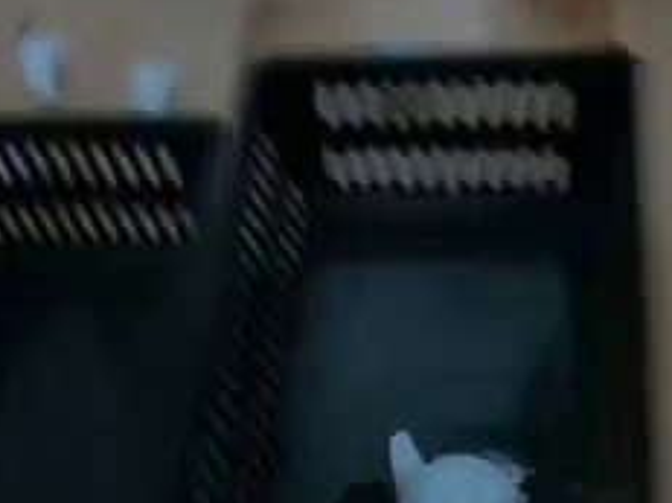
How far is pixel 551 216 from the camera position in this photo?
305 millimetres

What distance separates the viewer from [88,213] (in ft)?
1.022

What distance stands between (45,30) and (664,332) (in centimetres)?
26.7

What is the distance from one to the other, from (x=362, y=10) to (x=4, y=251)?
0.524ft

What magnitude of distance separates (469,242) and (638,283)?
0.073 metres

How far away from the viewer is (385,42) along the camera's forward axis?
362 millimetres

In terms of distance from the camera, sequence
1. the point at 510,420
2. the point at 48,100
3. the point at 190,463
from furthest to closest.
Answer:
the point at 48,100, the point at 510,420, the point at 190,463

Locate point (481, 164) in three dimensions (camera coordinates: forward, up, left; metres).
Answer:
(0.305, 0.027, -0.046)

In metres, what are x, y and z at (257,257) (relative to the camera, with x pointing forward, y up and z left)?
(0.275, -0.002, 0.022)

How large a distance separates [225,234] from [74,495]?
9.1cm

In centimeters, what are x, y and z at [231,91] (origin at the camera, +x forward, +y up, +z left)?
(35.8, 5.8, 3.8)

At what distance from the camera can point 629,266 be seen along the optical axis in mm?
250

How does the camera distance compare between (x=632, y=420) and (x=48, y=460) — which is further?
(x=48, y=460)

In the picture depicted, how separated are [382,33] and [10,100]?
0.144 m

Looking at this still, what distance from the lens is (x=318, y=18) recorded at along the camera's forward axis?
1.226 ft

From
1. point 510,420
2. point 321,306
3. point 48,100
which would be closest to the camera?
point 510,420

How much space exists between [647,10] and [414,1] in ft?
0.280

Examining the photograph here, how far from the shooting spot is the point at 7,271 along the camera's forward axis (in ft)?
1.058

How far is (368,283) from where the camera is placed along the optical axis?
0.987 feet

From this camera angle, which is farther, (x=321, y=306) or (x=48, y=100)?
(x=48, y=100)

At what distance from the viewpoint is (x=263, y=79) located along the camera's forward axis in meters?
0.285

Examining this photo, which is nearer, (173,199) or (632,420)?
(632,420)

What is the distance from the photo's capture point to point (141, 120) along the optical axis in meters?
0.279
